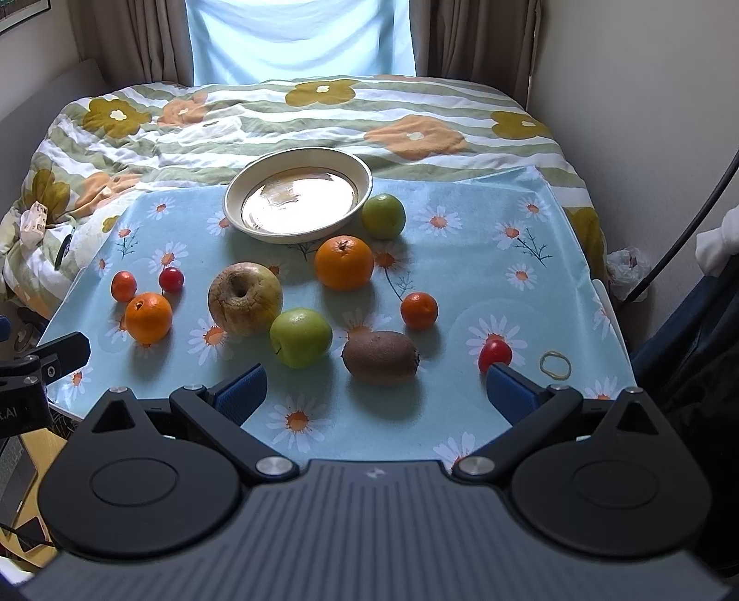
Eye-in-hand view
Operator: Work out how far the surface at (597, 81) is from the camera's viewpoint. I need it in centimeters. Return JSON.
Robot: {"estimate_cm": 79.5}
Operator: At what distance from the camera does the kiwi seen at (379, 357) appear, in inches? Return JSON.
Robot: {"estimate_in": 11.3}
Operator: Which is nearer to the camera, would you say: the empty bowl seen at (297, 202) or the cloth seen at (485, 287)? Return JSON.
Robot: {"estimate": "cloth"}
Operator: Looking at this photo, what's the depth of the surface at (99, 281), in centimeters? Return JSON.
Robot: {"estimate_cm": 37.6}
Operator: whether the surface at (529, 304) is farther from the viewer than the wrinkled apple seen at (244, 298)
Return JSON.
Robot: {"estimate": true}
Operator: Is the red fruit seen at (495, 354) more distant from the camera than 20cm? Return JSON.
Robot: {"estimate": true}
